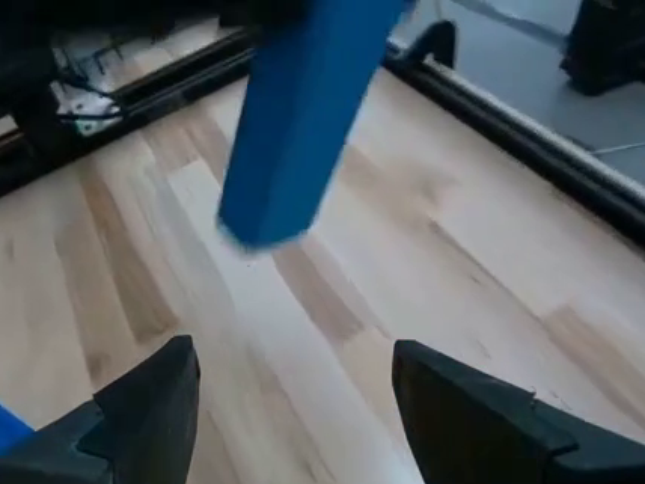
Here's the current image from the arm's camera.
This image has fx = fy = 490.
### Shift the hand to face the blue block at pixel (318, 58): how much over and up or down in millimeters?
1 mm to the right / 61 mm up

